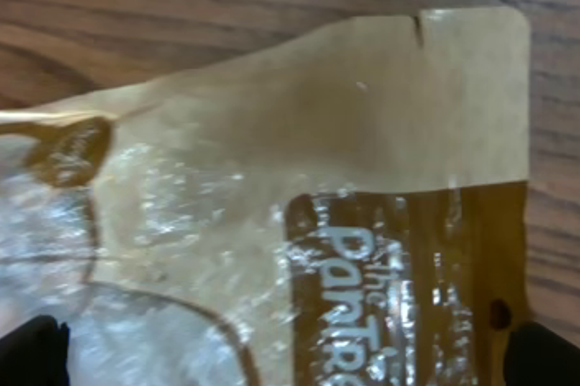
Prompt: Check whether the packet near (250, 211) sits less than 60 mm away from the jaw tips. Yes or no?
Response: Yes.

